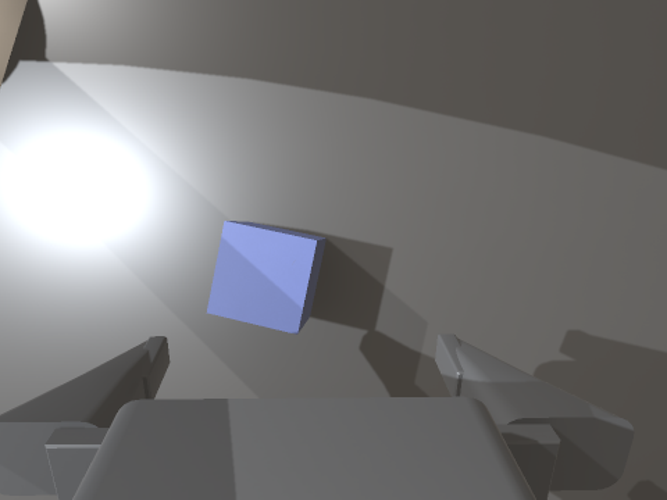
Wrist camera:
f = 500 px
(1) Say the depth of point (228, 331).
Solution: That's 9.2 inches.
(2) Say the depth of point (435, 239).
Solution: That's 8.9 inches.
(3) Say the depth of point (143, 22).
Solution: That's 9.1 inches.
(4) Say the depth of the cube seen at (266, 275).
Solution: That's 7.6 inches.
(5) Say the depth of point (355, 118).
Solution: That's 8.9 inches.
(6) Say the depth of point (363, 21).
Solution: That's 8.8 inches.
